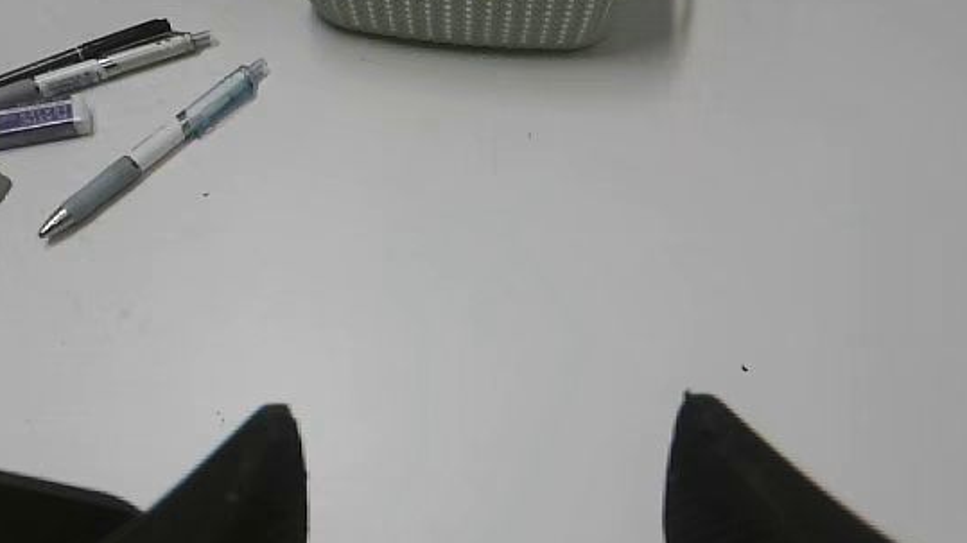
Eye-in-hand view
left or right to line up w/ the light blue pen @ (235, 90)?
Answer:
left
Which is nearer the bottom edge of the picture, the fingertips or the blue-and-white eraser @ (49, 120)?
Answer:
the fingertips
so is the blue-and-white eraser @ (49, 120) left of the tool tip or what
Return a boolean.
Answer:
true
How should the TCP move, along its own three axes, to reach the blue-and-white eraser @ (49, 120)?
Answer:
left 21.1 cm, down 3.3 cm and forward 33.6 cm
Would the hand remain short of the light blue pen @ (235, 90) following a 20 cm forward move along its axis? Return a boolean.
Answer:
true
